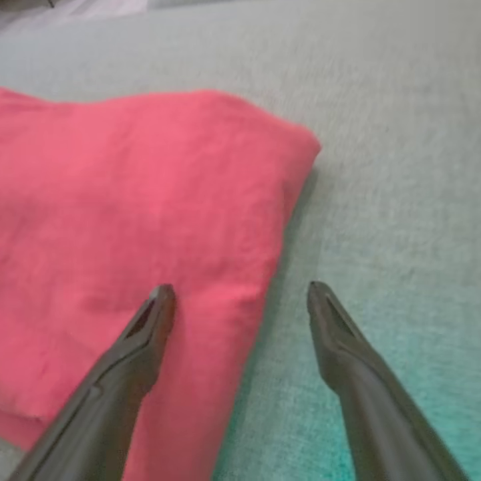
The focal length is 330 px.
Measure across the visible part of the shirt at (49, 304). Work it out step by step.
Real span ≈ 13.9 cm
Edges: (5, 438), (119, 97)
Span in pixels = √((119 - 5)² + (438 - 97)²) = 360 px
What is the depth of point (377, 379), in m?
0.070
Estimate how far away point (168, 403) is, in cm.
9.8
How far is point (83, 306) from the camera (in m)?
0.108
